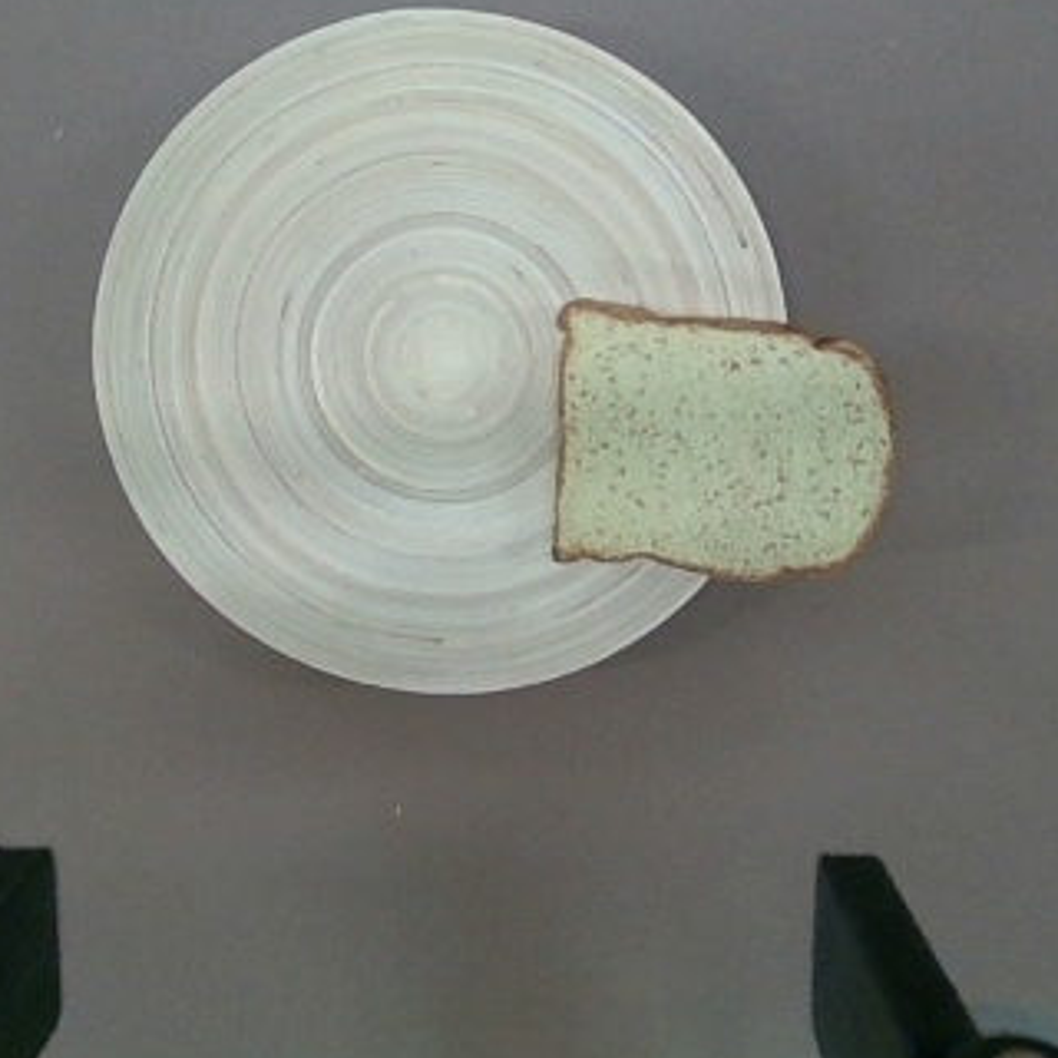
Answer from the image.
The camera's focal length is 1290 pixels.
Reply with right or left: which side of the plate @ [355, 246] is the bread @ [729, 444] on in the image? right
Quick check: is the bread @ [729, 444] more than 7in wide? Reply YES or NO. NO
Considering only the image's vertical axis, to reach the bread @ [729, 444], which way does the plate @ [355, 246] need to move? down
